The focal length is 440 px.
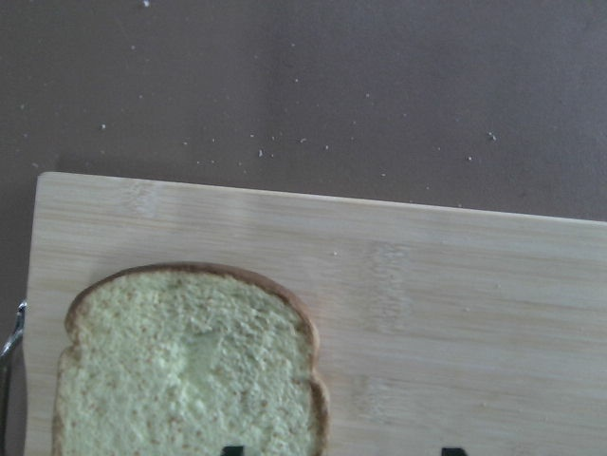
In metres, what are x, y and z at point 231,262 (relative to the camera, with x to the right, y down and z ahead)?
(-0.033, 0.016, 0.197)

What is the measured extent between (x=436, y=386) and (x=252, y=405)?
0.08 m

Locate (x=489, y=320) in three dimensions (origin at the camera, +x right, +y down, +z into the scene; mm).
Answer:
(79, 40, 186)

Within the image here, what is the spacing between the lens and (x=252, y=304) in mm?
178

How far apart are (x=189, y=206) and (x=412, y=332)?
0.11m

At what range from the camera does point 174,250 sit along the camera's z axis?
19.9cm

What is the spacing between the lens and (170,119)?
214mm

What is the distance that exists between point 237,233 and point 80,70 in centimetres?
11.6

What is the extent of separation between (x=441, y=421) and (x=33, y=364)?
18.7 centimetres

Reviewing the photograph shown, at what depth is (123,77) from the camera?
0.22 meters

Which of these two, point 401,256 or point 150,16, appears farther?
point 150,16

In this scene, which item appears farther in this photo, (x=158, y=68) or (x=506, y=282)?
(x=158, y=68)

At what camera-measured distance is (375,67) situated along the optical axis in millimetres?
205

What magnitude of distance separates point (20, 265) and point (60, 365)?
0.211 ft

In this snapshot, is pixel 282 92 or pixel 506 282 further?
pixel 282 92

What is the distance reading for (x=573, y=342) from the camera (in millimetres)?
184

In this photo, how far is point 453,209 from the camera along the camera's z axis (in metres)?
0.19

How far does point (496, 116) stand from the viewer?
201 mm

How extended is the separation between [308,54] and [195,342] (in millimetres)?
140

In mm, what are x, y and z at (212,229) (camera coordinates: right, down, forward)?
(-41, 1, 198)

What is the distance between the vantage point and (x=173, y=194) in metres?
0.20
